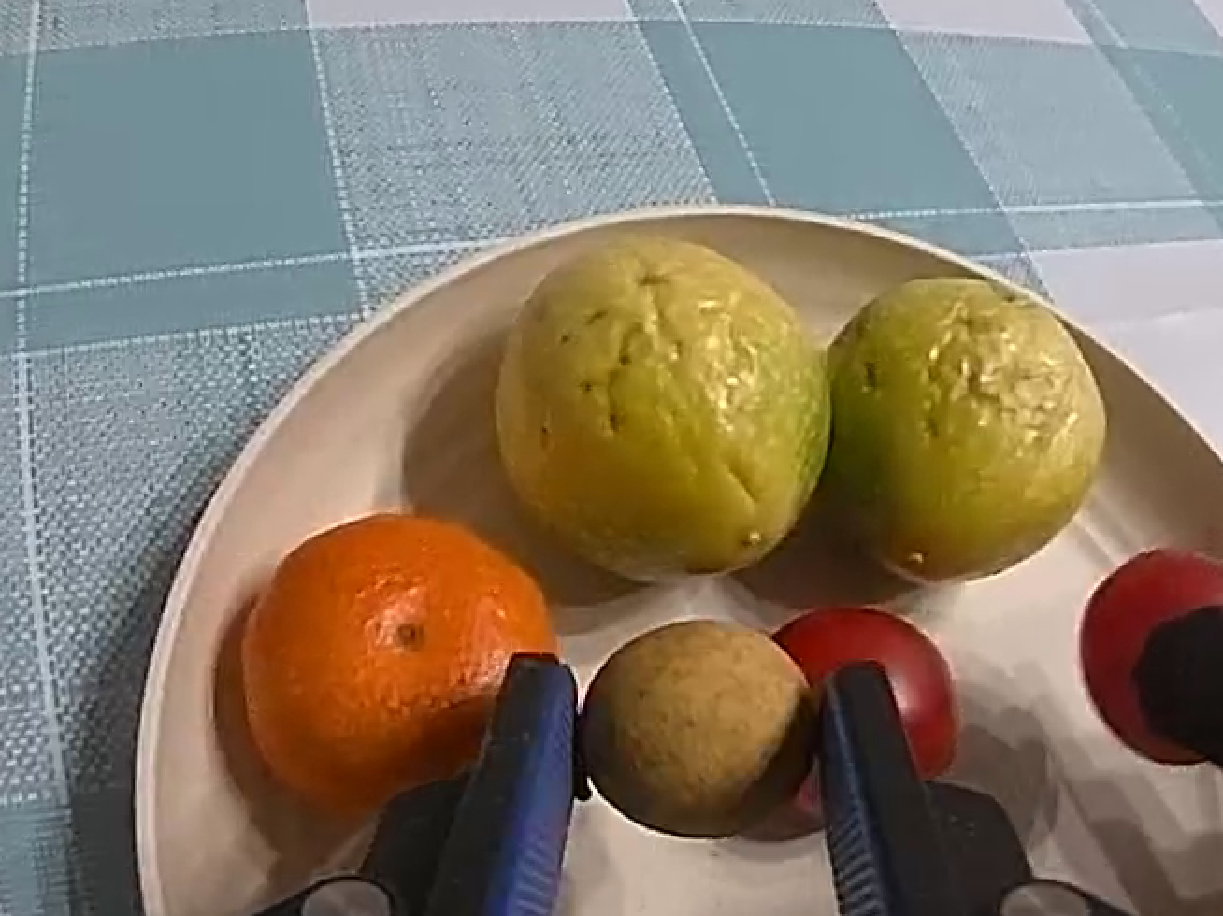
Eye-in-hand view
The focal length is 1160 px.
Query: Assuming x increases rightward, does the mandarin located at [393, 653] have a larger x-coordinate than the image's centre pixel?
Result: No
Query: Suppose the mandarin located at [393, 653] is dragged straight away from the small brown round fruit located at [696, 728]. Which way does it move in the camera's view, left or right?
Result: Left
